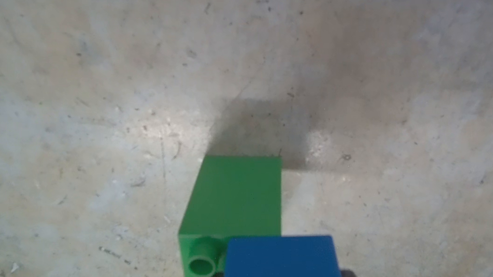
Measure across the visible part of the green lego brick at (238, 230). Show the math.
True size ≈ 3.0 cm
Opposite edges: (179, 230), (281, 230)
Apparent size = 281 − 179 = 102 px
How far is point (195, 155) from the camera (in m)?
0.119
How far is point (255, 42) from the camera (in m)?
0.100
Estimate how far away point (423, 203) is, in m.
0.132
